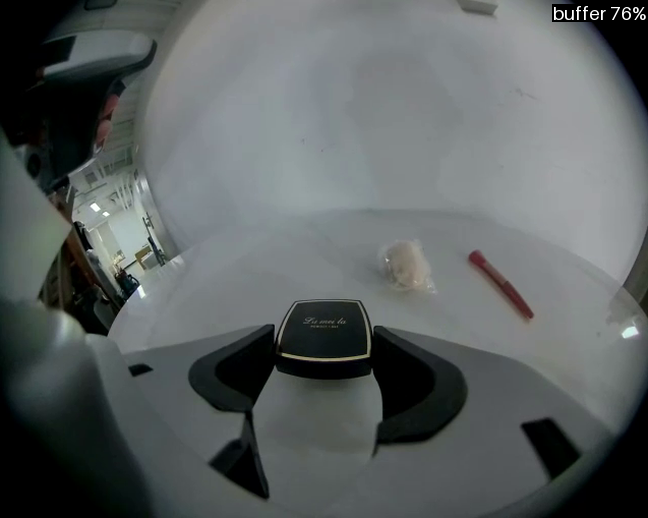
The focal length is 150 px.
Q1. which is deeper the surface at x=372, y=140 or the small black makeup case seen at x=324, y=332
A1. The surface at x=372, y=140.

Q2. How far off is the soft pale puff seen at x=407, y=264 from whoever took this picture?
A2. 0.166 meters.

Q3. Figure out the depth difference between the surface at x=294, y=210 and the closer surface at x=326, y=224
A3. 0.152 meters.

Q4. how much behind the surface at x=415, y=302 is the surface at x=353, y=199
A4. 0.260 meters.

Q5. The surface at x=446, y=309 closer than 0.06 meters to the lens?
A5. No.

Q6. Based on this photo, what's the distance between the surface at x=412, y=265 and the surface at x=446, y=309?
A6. 0.063 meters.

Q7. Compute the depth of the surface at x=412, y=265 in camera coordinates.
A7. 0.164 meters.

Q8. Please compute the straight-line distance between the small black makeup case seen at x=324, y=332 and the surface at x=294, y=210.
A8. 0.494 meters.

